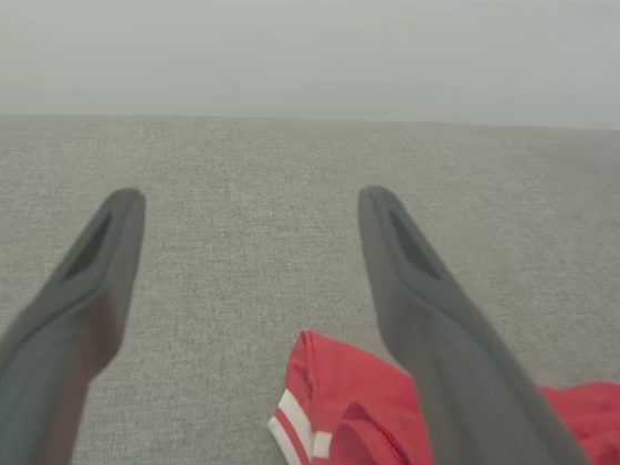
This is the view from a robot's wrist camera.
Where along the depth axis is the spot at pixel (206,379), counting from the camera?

about 0.241 meters

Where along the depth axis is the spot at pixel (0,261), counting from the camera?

about 0.273 meters

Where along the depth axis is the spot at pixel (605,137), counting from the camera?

about 0.502 meters

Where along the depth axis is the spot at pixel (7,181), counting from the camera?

about 0.328 meters

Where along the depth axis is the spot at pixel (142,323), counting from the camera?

about 0.258 meters

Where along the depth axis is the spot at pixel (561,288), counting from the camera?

about 0.318 meters

